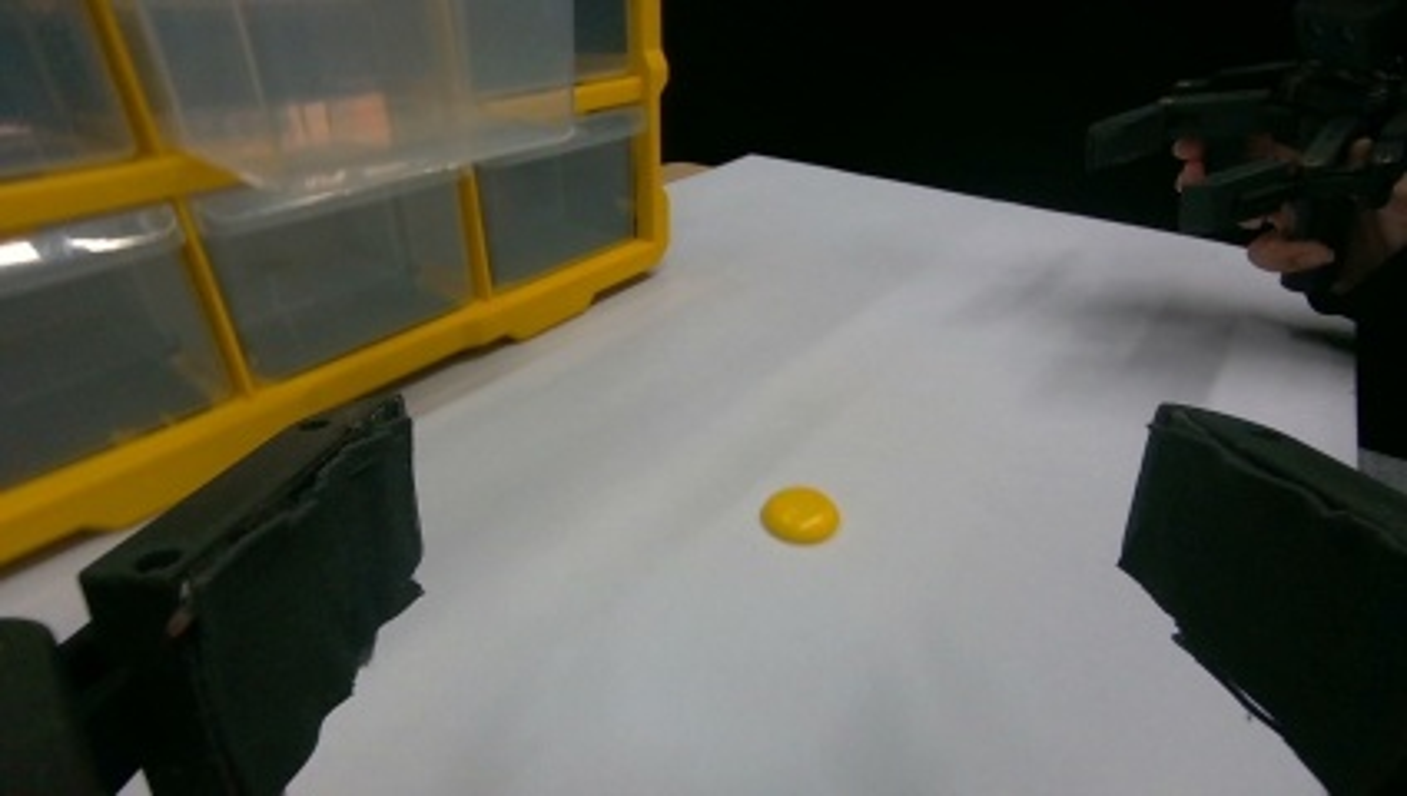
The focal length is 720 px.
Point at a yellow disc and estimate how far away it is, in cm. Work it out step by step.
Position in the image: (798, 512)
Edges: (761, 515), (837, 515)
Apparent size = 837 − 761 = 76 px
Actual size ≈ 2.8 cm
Distance = focal length × actual size / apparent size = 720 × 2.8 / 76 = 26.5 cm
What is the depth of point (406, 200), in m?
0.32
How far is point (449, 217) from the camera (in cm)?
33.9
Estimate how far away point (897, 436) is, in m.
0.32
